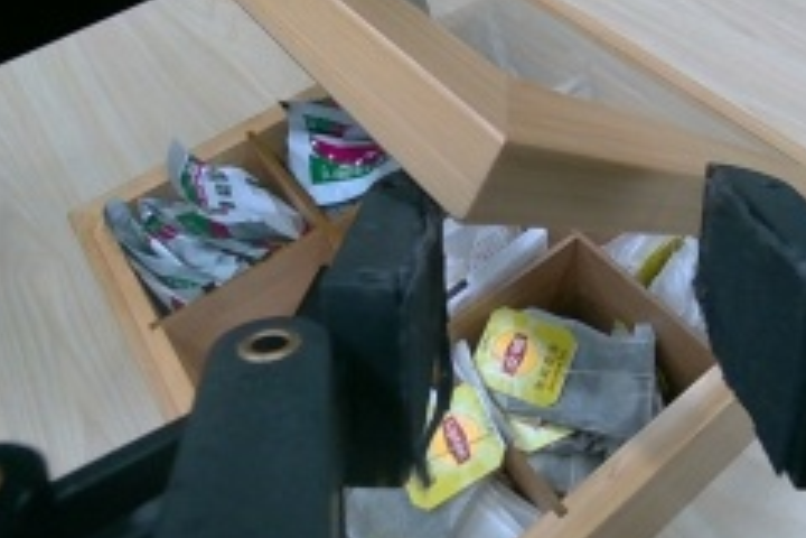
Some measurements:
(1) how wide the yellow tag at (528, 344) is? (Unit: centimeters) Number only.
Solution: 3.0
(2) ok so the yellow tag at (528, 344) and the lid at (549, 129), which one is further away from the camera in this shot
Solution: yellow tag
